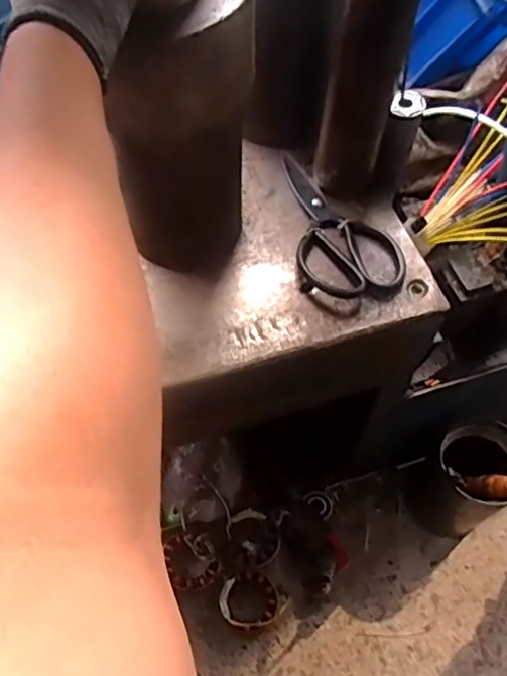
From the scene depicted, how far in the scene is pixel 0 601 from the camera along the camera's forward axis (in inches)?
5.85

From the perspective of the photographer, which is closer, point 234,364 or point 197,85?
point 197,85

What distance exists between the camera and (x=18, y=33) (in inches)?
12.10

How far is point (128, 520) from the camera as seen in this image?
0.185 m

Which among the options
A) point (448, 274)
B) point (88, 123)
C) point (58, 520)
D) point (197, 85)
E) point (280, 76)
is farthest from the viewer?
point (448, 274)

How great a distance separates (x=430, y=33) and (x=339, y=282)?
41.9 centimetres

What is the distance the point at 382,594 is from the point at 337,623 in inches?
3.12

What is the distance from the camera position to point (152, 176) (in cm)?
47.4

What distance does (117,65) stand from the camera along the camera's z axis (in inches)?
15.28

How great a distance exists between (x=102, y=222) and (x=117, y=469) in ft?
0.361

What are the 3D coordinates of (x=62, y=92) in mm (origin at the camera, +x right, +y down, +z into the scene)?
(-91, -115, 285)

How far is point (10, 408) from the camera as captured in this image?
0.173m

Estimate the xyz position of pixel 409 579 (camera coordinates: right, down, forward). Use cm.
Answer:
(23.2, 35.9, 82.3)

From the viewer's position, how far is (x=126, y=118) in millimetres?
426

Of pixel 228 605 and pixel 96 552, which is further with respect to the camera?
pixel 228 605

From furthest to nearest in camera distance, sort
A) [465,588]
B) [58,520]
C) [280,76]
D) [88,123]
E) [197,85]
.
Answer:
[465,588] → [280,76] → [197,85] → [88,123] → [58,520]

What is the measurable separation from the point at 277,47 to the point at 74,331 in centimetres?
47.4

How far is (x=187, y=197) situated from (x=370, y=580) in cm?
61.6

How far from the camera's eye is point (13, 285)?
20.2 centimetres

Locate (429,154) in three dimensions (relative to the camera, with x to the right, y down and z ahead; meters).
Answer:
(0.218, -0.224, 0.766)

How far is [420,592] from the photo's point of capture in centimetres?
81.2

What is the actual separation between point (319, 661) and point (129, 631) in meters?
0.708
